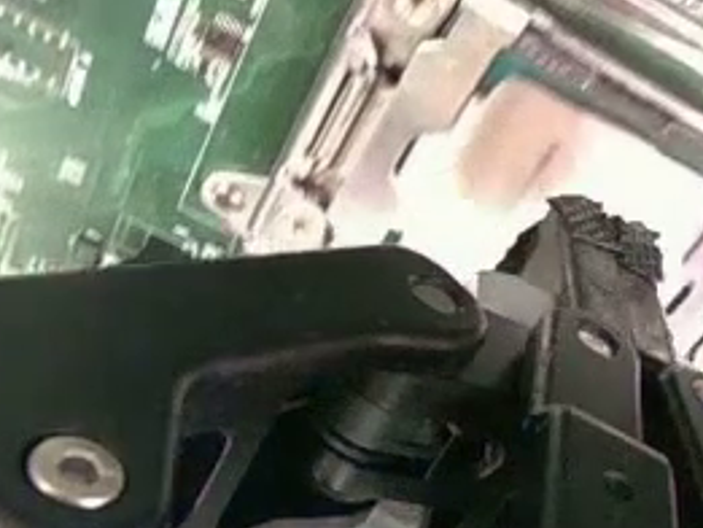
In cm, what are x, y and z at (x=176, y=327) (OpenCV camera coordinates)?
(-1.4, 0.5, 8.9)

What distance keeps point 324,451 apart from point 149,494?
0.037 m

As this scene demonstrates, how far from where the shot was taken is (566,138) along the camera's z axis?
15.7 cm

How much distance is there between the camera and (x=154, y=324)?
8.8cm

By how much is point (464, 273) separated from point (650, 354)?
0.175 ft

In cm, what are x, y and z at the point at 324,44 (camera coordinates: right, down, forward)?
(-0.4, -3.3, 16.6)

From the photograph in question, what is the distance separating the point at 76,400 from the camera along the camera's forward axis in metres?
0.078

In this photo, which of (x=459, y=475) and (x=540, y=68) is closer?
(x=459, y=475)

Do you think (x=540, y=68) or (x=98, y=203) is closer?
(x=540, y=68)

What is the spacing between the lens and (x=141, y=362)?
8.4 centimetres

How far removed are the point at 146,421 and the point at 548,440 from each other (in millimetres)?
34

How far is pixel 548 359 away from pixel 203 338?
0.127 ft

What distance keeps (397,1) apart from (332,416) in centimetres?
7.0

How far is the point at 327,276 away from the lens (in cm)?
10.6

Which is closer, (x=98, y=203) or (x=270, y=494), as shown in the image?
(x=270, y=494)

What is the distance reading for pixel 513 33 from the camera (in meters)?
0.151

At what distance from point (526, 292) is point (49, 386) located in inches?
2.64

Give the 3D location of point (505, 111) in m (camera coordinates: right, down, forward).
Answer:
(0.023, -0.022, 0.157)

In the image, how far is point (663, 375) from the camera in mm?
122

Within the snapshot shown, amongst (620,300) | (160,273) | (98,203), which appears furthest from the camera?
(98,203)

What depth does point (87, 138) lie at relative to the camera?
0.188 metres

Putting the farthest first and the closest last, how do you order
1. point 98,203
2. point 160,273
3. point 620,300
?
point 98,203, point 620,300, point 160,273

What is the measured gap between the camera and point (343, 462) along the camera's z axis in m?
0.108
